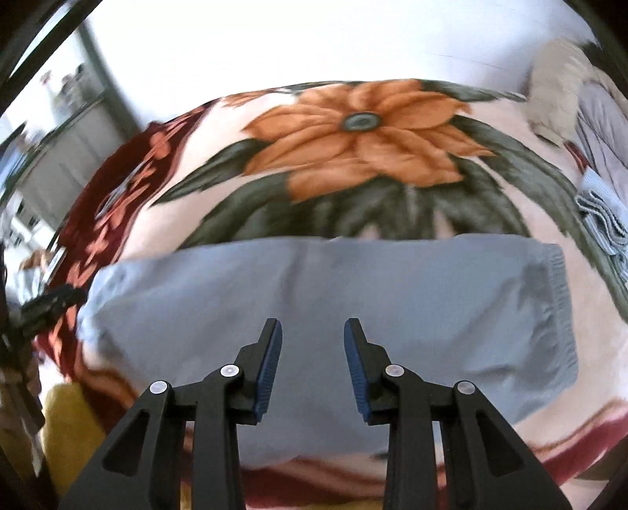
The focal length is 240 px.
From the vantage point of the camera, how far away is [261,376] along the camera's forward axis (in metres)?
0.077

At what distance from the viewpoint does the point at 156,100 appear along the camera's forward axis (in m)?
0.632

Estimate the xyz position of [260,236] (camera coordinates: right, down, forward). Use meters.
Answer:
(-0.061, -0.031, 0.270)

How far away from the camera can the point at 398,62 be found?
499 mm

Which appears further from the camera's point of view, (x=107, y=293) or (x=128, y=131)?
(x=128, y=131)

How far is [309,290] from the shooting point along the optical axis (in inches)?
8.20

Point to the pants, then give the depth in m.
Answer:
[314, 298], 0.204 m

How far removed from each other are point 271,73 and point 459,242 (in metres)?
0.744

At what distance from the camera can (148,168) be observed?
514 millimetres

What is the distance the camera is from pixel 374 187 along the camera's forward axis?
0.278m

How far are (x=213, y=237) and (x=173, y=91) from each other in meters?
0.785

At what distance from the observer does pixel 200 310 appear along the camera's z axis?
220mm

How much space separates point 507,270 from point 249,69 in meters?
0.829

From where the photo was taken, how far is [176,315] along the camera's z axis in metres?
0.219

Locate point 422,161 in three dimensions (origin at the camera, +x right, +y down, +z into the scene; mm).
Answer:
(154, -144, 297)

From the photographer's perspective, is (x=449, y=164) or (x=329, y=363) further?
(x=449, y=164)

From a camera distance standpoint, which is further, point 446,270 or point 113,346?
point 113,346

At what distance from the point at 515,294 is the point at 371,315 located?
134 millimetres
